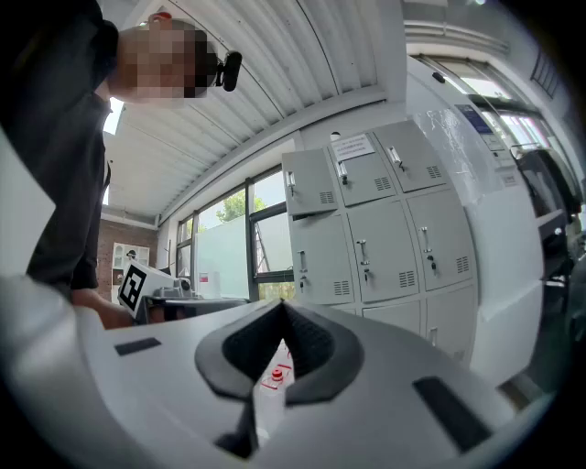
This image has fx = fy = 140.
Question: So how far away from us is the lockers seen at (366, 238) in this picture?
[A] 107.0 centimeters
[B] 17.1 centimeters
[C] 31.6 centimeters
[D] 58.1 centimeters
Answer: D

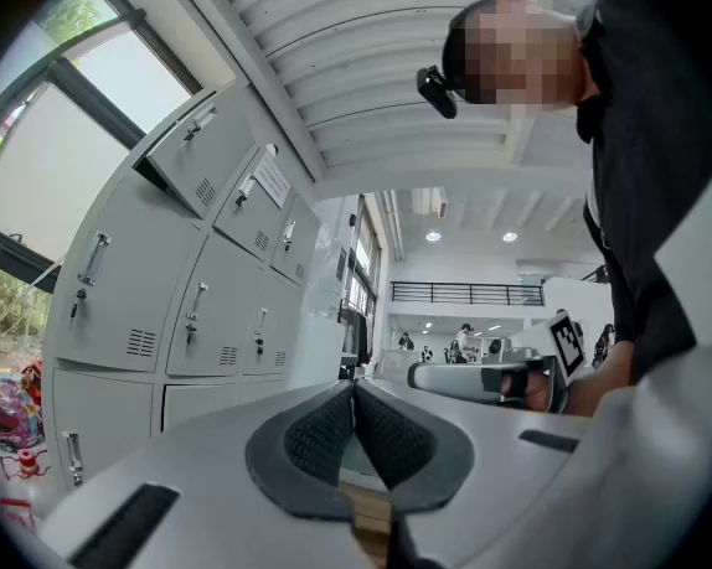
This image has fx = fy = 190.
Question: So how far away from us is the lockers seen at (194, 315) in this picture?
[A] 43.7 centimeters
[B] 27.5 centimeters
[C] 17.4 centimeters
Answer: A

